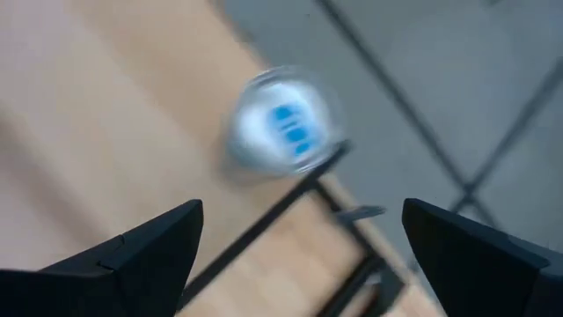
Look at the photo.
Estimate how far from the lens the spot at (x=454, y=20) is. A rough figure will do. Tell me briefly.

Roughly 183 cm.

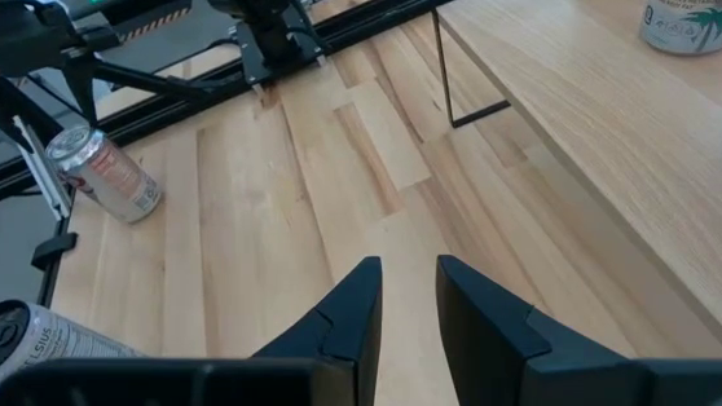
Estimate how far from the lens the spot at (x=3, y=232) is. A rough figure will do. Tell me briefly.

Roughly 63 cm.

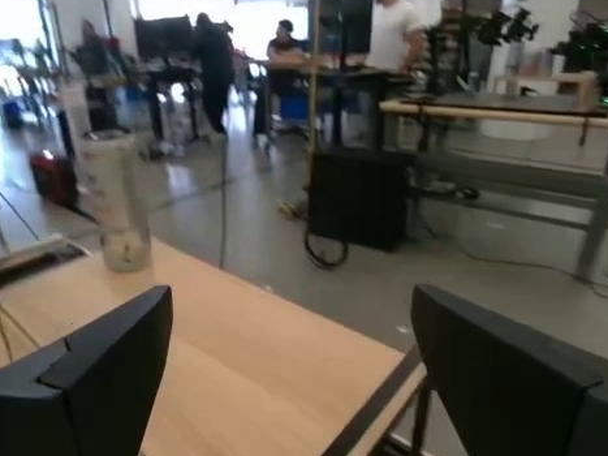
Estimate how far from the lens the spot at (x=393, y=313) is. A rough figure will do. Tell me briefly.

Roughly 209 cm.

